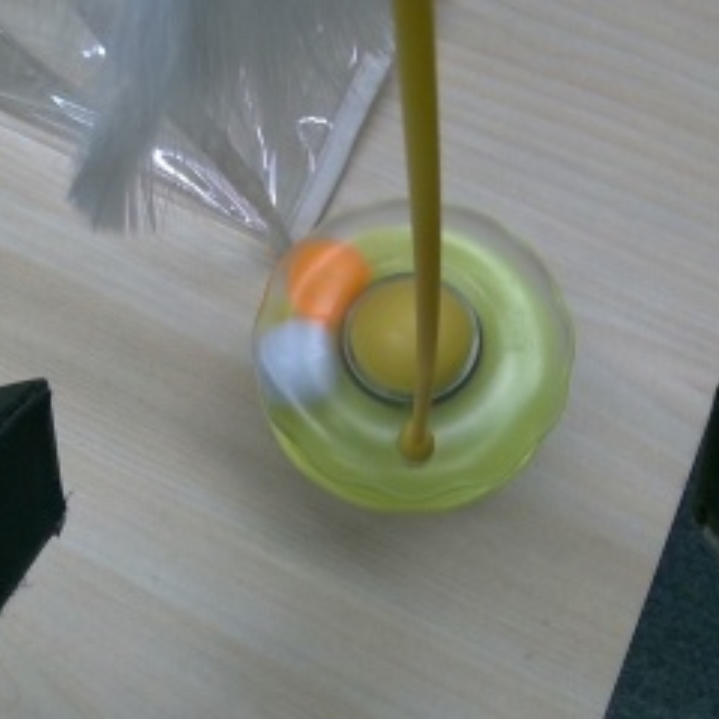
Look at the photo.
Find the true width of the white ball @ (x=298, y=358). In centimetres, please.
About 2.1cm across.
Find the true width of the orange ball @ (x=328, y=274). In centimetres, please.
About 2.1cm across.
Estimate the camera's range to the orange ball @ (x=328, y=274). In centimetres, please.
Close to 17.9cm.
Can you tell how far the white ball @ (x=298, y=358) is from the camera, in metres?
It's roughly 0.175m from the lens.
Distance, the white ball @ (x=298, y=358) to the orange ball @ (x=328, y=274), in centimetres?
It comes to 2.5cm.
